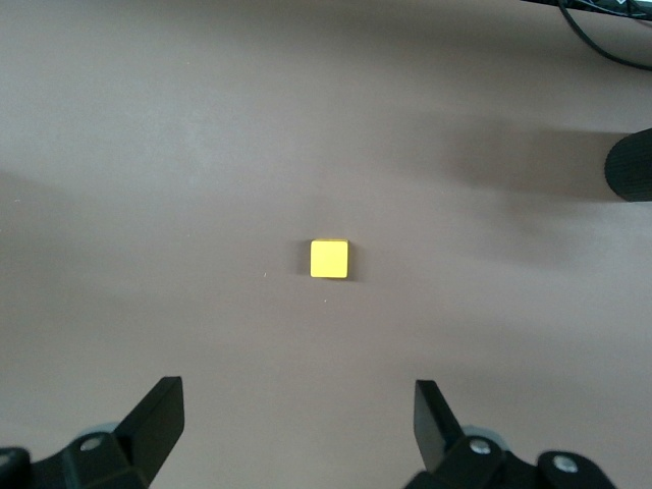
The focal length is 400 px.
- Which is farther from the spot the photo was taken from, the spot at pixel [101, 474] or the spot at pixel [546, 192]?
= spot at pixel [546, 192]
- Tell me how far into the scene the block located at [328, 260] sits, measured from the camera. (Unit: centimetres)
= 53.3
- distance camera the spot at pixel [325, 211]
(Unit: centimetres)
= 57.8
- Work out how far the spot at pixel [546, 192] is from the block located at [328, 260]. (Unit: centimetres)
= 32.6
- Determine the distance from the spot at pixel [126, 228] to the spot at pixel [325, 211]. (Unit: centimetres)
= 30.4
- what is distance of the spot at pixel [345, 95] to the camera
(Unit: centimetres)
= 56.3
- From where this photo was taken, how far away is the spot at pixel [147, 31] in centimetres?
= 57.2
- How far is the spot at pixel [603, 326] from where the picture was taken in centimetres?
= 56.8
